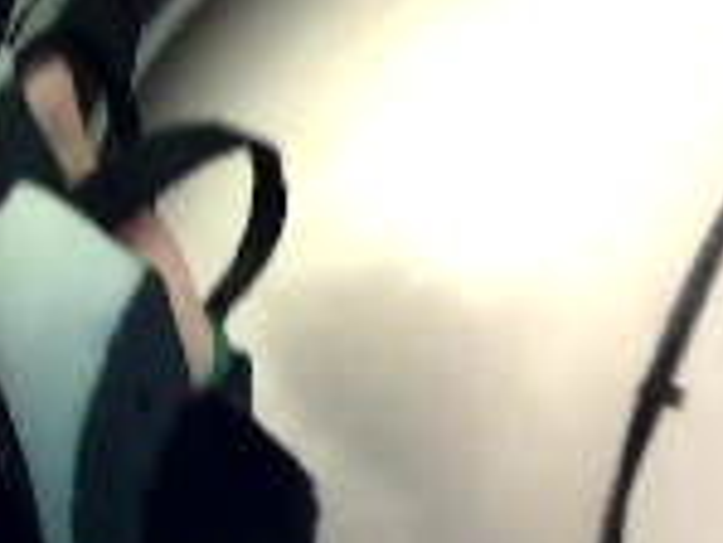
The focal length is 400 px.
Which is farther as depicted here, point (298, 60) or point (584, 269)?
point (298, 60)

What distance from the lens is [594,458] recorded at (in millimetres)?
125

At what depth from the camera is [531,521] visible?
0.13m

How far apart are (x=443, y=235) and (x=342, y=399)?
0.265 feet

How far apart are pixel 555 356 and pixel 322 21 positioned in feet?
0.66

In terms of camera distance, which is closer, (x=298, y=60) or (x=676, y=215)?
(x=676, y=215)

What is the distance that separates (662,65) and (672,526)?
0.21 metres

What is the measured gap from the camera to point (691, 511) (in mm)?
104

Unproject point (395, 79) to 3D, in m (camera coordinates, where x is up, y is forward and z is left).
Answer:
(0.086, 0.173, -0.009)

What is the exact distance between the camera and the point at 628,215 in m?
0.13

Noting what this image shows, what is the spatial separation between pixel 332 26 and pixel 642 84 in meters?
0.16

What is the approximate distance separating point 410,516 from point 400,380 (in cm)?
6.0

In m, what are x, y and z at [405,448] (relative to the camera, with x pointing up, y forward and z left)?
(-0.070, 0.156, -0.011)

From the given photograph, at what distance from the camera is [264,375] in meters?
0.19

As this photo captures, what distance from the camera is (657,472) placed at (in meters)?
0.11

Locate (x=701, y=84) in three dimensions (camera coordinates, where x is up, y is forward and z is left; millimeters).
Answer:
(85, 114, -139)

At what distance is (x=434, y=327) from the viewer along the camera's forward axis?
6.10 inches

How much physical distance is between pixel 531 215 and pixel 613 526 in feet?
0.43

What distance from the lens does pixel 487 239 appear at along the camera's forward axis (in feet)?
0.49

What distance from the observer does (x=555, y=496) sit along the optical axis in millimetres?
131
